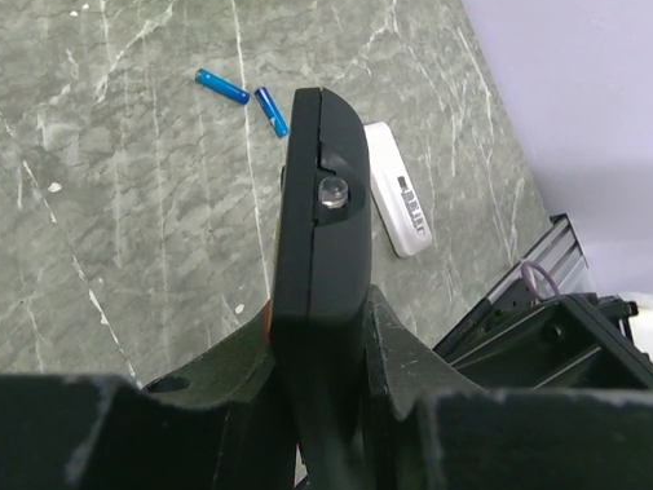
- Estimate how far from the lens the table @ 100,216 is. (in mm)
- Approximately 324 millimetres.
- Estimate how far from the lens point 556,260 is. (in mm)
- Approximately 700 millimetres.
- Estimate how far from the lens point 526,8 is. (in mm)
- Approximately 668 millimetres.
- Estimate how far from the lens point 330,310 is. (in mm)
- Approximately 68 millimetres.
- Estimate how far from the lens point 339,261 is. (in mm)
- Approximately 71 millimetres.
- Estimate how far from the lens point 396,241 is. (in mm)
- Approximately 481 millimetres.
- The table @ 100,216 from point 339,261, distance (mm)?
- Looks like 292 millimetres.
